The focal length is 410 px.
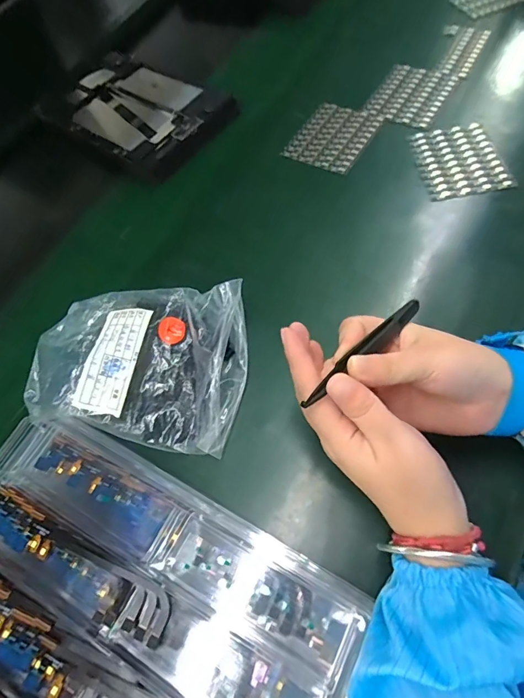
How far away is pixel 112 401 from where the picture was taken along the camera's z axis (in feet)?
1.045

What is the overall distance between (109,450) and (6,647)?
123 mm

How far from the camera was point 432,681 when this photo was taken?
0.593ft

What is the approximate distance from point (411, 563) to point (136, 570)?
0.529ft

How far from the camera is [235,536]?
0.864 ft

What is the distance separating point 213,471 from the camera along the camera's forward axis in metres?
0.305

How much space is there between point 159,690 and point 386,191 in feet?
1.413

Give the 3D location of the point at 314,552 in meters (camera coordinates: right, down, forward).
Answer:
(0.036, 0.138, 0.278)

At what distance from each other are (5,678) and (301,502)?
0.647ft

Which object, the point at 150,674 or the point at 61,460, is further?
the point at 61,460

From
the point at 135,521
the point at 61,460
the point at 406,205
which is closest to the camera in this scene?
the point at 135,521

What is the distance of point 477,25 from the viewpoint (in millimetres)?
514

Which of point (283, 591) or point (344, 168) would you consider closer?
point (283, 591)

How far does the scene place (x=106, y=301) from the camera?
0.369m

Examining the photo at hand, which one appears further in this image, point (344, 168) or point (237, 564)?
point (344, 168)

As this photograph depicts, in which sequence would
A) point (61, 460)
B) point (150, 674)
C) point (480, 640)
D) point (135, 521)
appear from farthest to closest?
1. point (61, 460)
2. point (135, 521)
3. point (150, 674)
4. point (480, 640)

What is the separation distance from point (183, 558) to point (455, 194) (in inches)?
15.59

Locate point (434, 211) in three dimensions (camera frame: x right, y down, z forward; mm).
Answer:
(167, -133, 397)

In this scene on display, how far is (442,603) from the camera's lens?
203 mm

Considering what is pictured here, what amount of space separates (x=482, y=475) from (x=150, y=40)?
860 mm

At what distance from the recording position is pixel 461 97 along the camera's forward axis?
1.546 ft

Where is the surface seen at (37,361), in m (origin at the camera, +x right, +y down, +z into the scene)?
(-0.174, 0.010, 0.318)

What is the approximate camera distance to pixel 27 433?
311 millimetres
